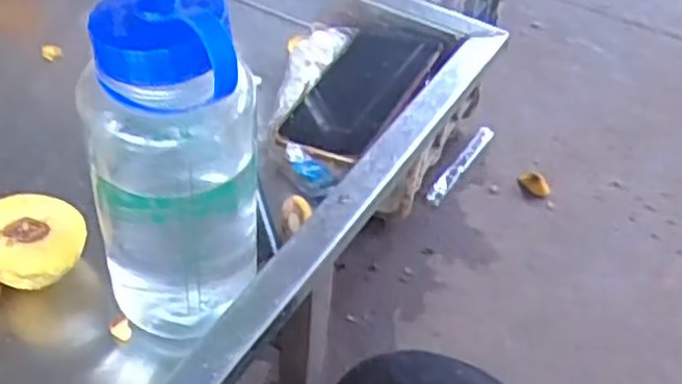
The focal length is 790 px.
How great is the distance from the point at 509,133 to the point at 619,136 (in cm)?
17.0

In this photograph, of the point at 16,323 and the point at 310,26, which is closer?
the point at 16,323

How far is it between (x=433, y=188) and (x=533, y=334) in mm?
266

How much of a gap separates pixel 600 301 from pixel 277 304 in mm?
707

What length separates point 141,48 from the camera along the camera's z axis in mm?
355

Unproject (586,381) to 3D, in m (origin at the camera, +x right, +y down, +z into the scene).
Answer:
(0.299, 0.230, 0.967)

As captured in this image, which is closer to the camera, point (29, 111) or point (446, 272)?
point (29, 111)

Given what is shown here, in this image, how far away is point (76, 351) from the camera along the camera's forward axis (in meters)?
0.489

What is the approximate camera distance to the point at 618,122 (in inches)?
50.30

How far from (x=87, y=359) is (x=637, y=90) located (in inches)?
44.79

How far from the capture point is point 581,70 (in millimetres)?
1378

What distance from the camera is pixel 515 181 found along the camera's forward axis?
1192 mm

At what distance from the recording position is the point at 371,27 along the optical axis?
2.291ft

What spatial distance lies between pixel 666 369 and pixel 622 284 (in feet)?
0.433

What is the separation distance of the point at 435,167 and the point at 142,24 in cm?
85.4

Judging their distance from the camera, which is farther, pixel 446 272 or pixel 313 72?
pixel 446 272

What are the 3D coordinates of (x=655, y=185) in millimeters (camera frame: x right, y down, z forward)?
(471, -9, 1200)

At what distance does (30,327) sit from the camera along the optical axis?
51.9 centimetres

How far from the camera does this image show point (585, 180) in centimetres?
119.2

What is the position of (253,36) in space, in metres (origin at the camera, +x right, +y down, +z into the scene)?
(-0.085, -0.150, 0.772)

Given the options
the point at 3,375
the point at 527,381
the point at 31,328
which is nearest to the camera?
the point at 3,375

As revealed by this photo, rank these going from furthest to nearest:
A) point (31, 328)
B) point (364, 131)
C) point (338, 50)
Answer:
1. point (338, 50)
2. point (364, 131)
3. point (31, 328)

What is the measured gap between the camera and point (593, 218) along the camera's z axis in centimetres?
114.5
